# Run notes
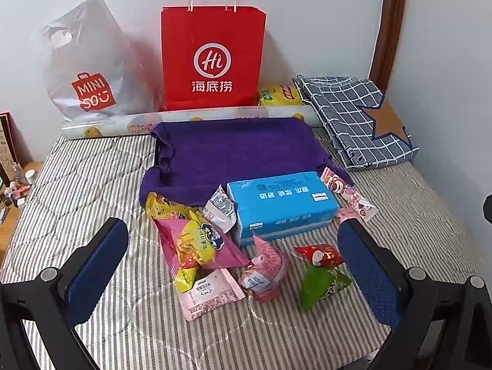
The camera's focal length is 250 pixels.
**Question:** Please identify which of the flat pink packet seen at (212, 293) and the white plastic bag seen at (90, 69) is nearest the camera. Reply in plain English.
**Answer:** The flat pink packet is nearer.

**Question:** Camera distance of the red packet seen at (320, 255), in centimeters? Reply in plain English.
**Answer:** The depth is 28.4 cm.

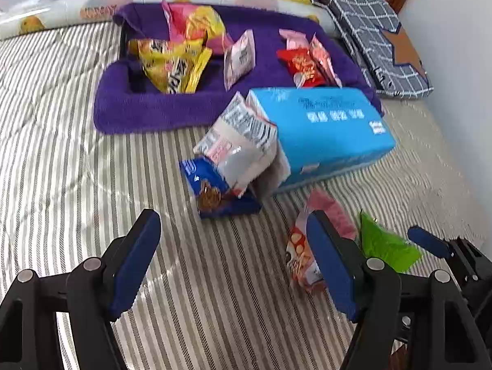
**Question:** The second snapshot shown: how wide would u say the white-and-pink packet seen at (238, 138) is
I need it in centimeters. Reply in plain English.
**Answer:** Close to 5.9 cm.

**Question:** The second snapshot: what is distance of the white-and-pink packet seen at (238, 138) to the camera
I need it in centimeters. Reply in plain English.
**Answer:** The white-and-pink packet seen at (238, 138) sits about 20.2 cm away.

